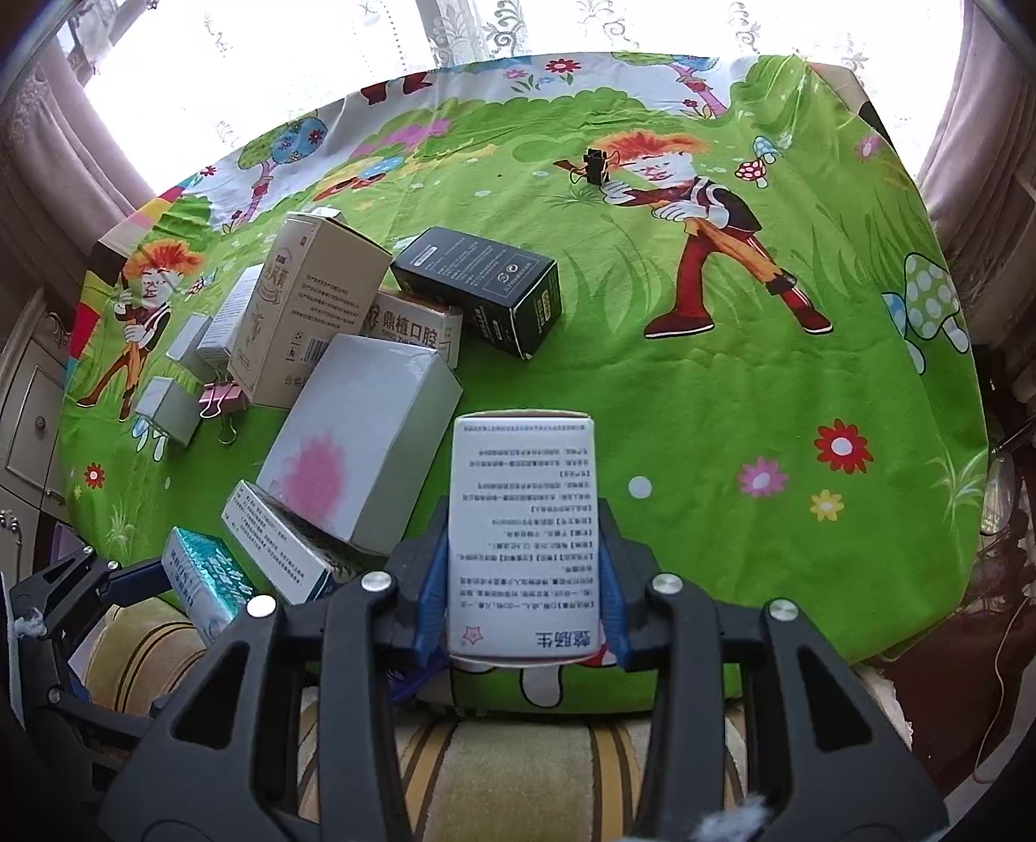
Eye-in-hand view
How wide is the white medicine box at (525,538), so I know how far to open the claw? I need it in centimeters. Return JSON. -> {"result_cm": 3.9}
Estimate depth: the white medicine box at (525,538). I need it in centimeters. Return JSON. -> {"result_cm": 9.6}
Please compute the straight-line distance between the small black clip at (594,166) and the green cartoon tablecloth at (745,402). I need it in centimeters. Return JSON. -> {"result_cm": 20.9}
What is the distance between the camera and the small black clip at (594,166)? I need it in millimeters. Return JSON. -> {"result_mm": 262}
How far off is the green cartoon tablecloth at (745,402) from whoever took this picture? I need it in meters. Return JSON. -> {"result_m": 0.168}
